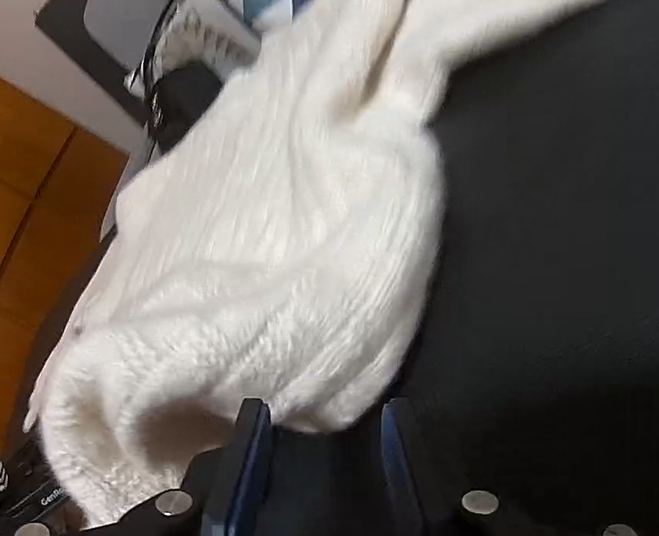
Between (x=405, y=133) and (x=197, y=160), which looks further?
(x=197, y=160)

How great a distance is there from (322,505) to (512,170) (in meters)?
0.14

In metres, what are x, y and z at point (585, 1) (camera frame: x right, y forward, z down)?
(0.116, 0.170, -0.122)

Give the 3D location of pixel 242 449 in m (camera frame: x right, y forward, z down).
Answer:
(-0.018, 0.095, 0.038)

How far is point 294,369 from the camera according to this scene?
0.15 meters

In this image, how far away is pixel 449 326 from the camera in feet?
0.52

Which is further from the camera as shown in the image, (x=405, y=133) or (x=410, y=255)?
(x=405, y=133)

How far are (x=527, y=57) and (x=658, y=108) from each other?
7.8 centimetres

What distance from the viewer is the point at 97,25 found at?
0.99 metres

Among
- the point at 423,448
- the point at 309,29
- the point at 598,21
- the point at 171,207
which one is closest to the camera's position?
the point at 423,448

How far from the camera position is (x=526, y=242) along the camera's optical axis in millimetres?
149

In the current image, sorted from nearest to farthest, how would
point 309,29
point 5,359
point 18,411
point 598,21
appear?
1. point 598,21
2. point 309,29
3. point 18,411
4. point 5,359

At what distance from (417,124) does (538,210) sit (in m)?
0.08

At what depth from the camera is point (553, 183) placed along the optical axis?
5.93 inches

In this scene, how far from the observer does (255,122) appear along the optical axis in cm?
35.9

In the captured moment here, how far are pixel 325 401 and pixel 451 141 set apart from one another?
0.402 feet

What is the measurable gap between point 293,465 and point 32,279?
4.257ft

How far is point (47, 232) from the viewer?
125.4 cm

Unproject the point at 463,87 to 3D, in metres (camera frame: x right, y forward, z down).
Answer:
(0.064, 0.212, -0.087)

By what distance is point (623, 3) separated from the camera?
0.508 feet

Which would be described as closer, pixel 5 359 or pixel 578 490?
pixel 578 490

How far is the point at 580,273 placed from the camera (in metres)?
0.13

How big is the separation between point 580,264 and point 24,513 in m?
0.31
